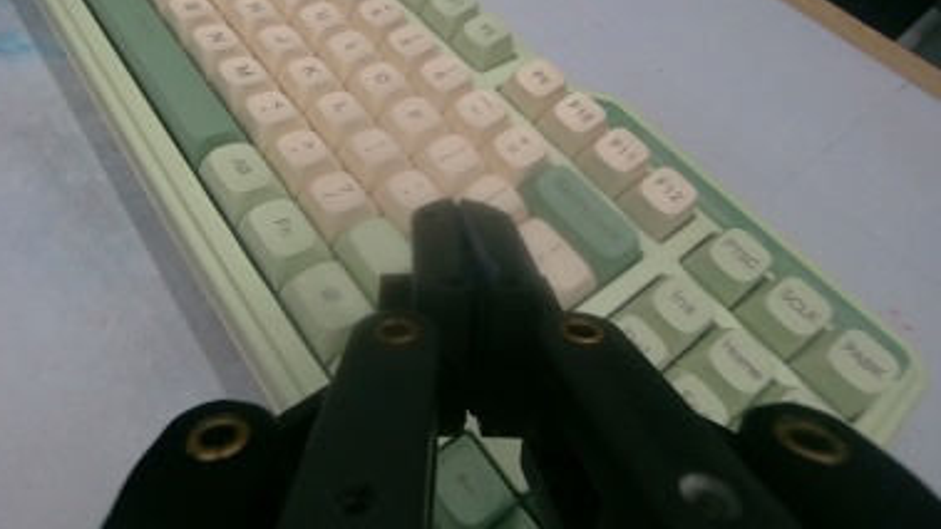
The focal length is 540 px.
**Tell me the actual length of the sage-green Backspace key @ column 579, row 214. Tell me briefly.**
3.6 cm.

